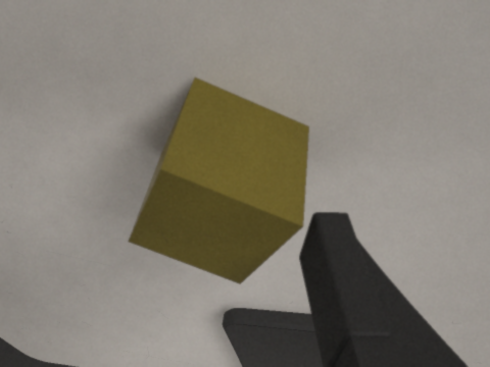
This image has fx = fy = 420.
- what sideways move puts the gripper in line with the cube (inches)?
- right by 0.7 inches
- Robot hand: nearer to pixel (417, 200) or to pixel (258, 42)?
[A] pixel (258, 42)
[B] pixel (417, 200)
- A
- Is pixel (8, 40) on the left or right of the gripper as seen in the photo?
[A] left
[B] right
- A
- How far does the hand need to go straight ahead to be even with pixel (8, 40)?
[A] 0.6 inches
[B] 2.8 inches
[C] 1.0 inches
[D] 1.6 inches
- D
